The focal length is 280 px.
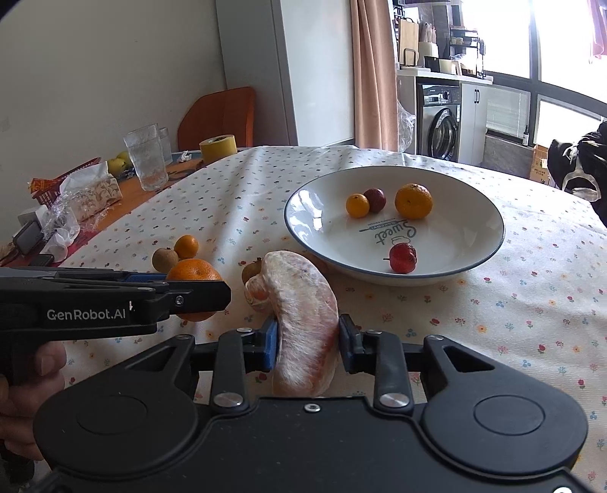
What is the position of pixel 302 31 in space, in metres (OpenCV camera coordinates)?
(-0.036, -0.822, 0.831)

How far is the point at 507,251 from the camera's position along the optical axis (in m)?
0.24

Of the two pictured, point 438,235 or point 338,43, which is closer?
point 438,235

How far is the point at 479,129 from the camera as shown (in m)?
2.05

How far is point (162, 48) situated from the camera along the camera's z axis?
938 mm

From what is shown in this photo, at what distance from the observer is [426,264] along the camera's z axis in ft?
0.75

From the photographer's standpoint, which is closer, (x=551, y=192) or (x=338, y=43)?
(x=551, y=192)

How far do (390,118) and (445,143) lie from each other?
2.483ft

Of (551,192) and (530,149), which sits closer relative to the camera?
(551,192)

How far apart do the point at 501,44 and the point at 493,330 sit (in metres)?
2.95

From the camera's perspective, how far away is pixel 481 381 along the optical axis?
2.23 inches

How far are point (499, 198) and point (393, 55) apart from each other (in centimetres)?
109.5

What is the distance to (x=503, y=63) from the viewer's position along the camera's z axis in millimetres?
1729

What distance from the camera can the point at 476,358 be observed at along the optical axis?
0.227 ft

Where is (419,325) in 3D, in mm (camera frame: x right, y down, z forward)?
(75, 53, 184)

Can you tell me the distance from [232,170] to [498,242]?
444 mm

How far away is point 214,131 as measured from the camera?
1.15 metres

